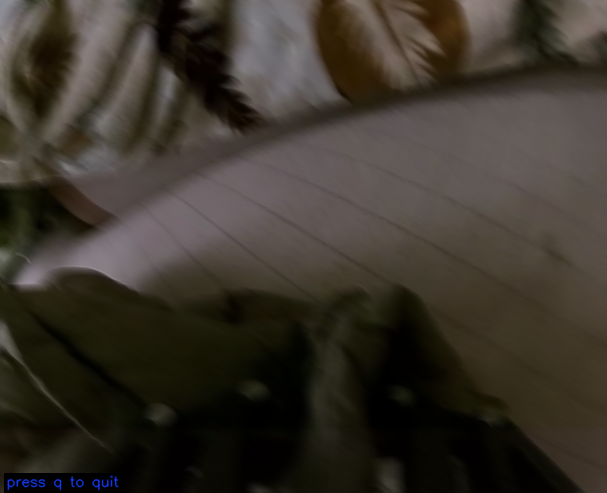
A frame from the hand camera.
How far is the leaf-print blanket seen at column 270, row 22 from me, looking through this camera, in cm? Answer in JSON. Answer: {"result_cm": 17.3}
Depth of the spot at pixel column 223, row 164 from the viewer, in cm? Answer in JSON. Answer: {"result_cm": 28.3}
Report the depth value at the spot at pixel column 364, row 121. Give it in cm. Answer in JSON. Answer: {"result_cm": 23.4}
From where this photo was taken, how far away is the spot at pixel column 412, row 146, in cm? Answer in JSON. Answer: {"result_cm": 20.9}
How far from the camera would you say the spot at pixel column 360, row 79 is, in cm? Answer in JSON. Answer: {"result_cm": 20.0}
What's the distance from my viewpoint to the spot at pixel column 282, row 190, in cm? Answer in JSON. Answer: {"result_cm": 23.8}
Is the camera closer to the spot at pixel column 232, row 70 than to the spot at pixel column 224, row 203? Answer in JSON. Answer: {"result": true}
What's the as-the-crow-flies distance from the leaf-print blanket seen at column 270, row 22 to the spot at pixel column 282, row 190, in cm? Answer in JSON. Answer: {"result_cm": 13.3}
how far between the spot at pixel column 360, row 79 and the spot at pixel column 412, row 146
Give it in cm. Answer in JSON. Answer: {"result_cm": 6.4}
